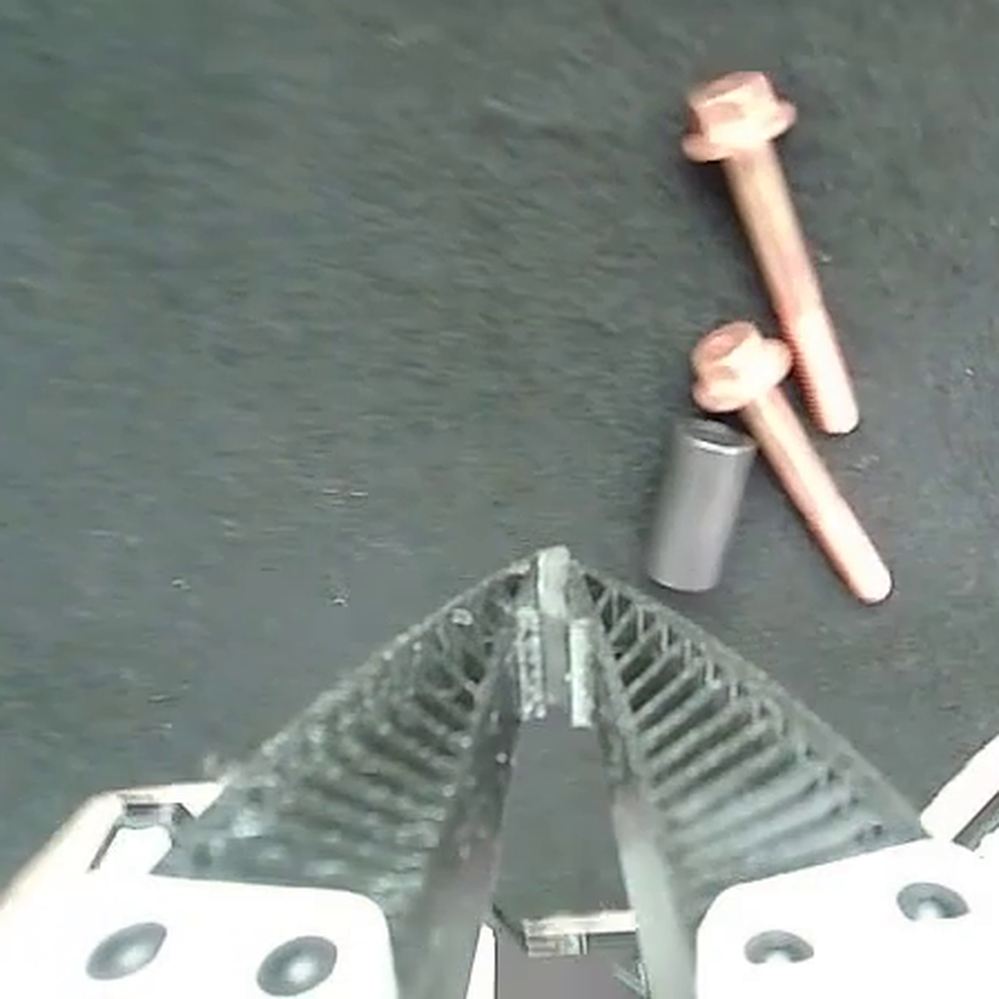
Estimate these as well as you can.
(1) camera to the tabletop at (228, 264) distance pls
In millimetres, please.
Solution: Around 190 millimetres.
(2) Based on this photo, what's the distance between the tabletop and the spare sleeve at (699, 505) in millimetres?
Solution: Around 102 millimetres.
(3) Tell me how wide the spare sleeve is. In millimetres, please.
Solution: Around 18 millimetres.
